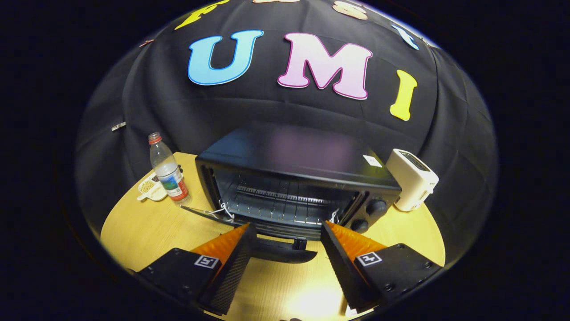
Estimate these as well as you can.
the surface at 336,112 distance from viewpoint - 51.2 centimetres
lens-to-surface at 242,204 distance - 31.4 centimetres
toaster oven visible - true
